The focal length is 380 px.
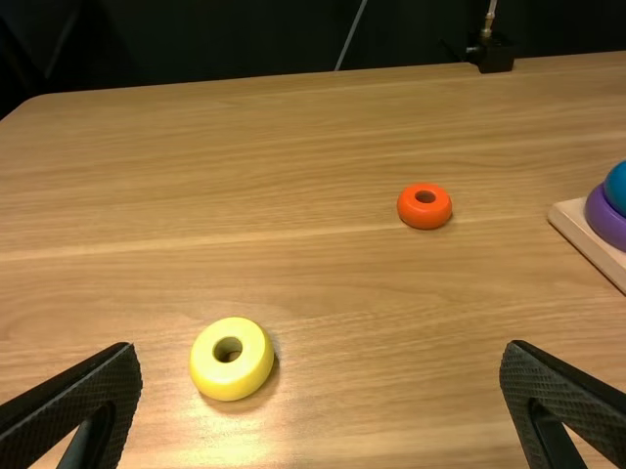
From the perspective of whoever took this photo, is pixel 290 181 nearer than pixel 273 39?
Yes

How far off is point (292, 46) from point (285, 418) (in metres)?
0.577

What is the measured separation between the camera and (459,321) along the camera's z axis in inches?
9.61

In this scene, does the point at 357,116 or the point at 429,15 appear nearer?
the point at 357,116

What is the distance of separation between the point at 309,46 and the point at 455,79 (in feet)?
0.792

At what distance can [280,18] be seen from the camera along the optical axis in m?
0.591

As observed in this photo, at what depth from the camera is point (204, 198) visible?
35.6cm

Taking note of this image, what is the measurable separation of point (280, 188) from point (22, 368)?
233 mm

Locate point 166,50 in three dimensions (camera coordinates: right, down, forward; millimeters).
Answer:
(-238, -291, 604)

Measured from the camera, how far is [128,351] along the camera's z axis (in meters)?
0.077

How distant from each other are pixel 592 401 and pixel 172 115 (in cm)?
52.0

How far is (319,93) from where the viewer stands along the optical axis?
51.7 centimetres

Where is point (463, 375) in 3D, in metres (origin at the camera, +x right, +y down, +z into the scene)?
(0.084, 0.082, 0.217)

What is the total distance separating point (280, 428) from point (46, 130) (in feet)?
1.601

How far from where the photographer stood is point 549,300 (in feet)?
0.825

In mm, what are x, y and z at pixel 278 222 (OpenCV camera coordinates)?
(-32, -9, 326)

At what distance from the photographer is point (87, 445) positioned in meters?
0.066

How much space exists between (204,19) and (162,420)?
22.72 inches

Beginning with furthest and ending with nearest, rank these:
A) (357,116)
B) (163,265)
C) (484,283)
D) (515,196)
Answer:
(357,116) > (515,196) > (163,265) > (484,283)

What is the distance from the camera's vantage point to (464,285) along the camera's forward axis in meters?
0.265

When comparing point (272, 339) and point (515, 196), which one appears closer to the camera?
point (272, 339)

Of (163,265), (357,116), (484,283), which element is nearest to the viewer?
(484,283)

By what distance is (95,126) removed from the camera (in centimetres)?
48.3
